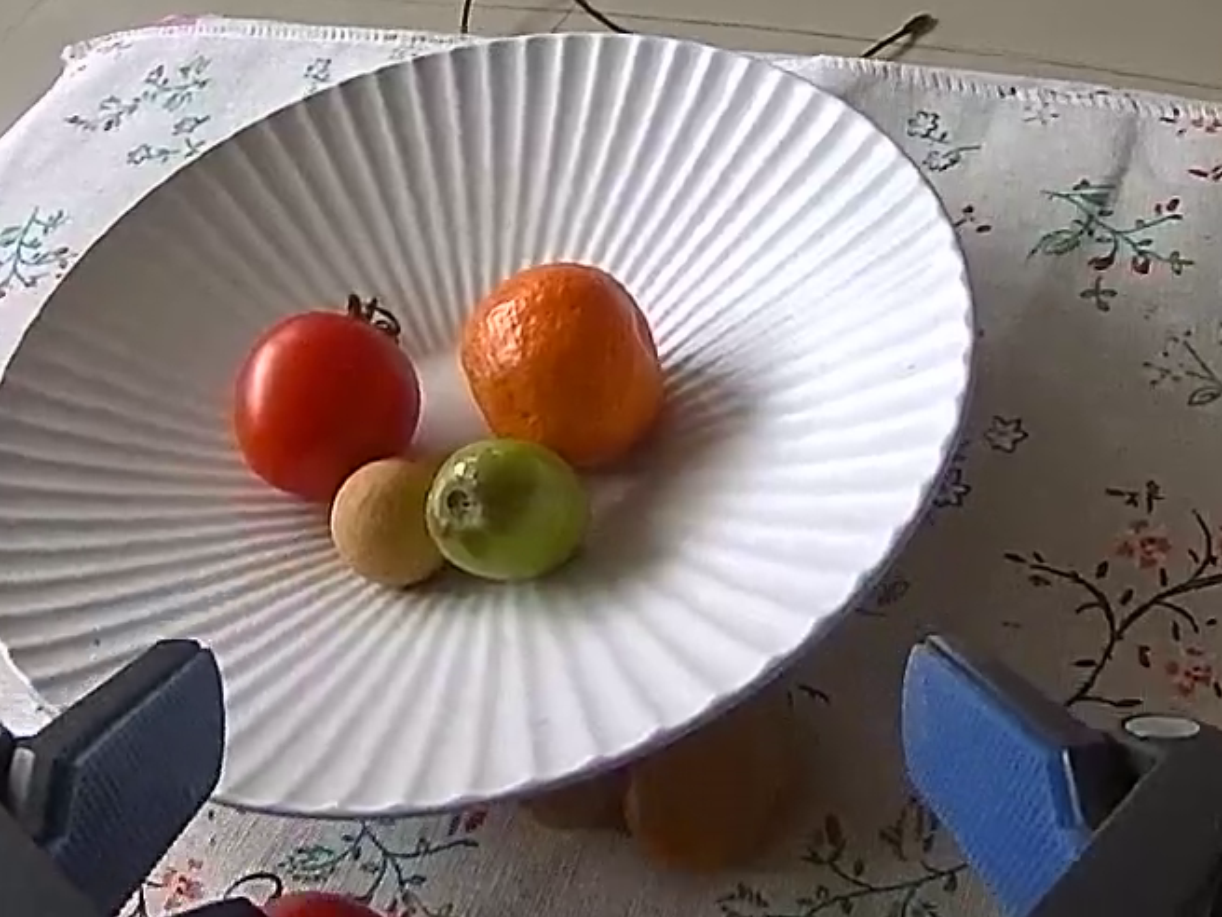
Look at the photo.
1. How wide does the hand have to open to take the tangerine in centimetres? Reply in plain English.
Somewhere near 3.6 cm.
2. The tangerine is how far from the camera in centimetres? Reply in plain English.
Somewhere near 26.6 cm.
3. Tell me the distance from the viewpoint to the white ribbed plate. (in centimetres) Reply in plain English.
Around 28.8 cm.
